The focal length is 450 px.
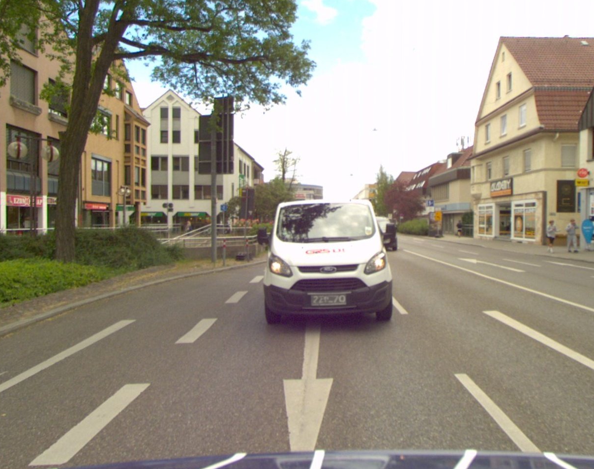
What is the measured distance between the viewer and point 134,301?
399 inches

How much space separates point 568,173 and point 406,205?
40.6 m

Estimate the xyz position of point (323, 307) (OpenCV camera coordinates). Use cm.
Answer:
(38, 99, 606)

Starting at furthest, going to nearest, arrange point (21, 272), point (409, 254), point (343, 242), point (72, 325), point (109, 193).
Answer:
point (109, 193), point (409, 254), point (21, 272), point (72, 325), point (343, 242)

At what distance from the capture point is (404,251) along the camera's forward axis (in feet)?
76.4

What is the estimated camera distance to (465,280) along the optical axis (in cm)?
1178

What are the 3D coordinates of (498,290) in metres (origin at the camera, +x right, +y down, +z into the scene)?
(4.67, 1.28, 10.09)

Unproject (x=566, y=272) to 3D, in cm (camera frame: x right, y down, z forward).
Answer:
(867, 120, 1390)

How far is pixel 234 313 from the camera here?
8.54 meters

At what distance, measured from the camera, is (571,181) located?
2655cm

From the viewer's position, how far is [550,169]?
2655cm

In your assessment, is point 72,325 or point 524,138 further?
point 524,138

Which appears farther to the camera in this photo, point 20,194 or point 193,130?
point 193,130

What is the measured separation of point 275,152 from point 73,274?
66975mm

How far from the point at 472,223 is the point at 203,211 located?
31.6 metres

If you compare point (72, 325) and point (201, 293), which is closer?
point (72, 325)

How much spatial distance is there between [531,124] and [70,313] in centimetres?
2931

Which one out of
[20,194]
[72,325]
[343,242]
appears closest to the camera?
[343,242]

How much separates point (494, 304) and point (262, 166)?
219ft

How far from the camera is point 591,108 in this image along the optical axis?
72.1 ft

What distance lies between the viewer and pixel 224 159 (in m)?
17.2

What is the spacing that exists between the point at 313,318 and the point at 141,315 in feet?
13.3

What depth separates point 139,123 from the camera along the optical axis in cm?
3634
